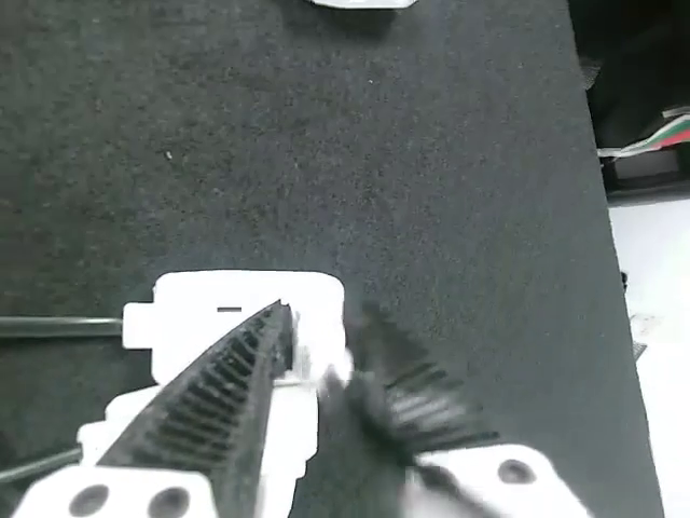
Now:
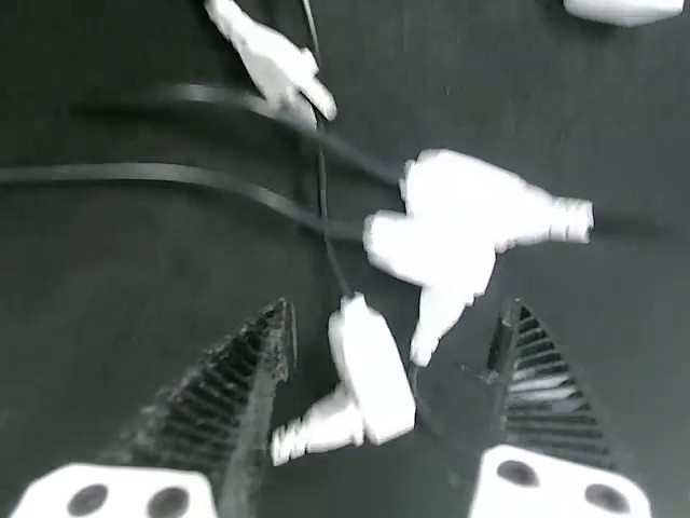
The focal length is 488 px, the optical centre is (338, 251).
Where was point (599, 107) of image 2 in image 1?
[413, 139]
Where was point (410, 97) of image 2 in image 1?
[122, 199]
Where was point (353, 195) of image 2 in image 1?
[61, 381]
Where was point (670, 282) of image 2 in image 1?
[558, 310]
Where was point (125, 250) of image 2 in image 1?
out of view
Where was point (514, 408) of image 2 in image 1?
on the gripper
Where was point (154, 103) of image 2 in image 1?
out of view
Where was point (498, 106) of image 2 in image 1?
[275, 173]
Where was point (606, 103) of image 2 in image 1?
[419, 131]
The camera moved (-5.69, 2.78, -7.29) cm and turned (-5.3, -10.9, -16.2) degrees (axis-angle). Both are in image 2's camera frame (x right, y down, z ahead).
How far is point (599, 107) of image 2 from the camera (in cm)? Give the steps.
Match in image 1: (413, 139)
Lens distortion: small
With the camera's turn undone = (413, 139) rotated by (5.3, 10.9, 16.2) degrees = (552, 125)
Shift in x = 552 - 599 = -47 px
Pixels from centre = 552 - 338 = 214 px
Depth = (focal length * move right - pixels from centre * move ahead) / shift = (488 * (-5.69) - 214 * (-7.29)) / (-47) = (-2776.72 - (-1560.06)) / (-47) = -1216.66 / (-47) = 25.9 cm
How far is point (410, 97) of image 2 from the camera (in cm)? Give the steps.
Match in image 1: (122, 199)
Lens distortion: small
With the camera's turn undone = (122, 199) rotated by (5.3, 10.9, 16.2) degrees = (249, 114)
Shift in x = 249 - 410 = -161 px
Pixels from centre = 249 - 338 = -89 px
Depth = (focal length * move right - pixels from centre * move ahead) / shift = (488 * (-5.69) - (-89) * (-7.29)) / (-161) = (-2776.72 - 648.81) / (-161) = -3425.53 / (-161) = 21.3 cm
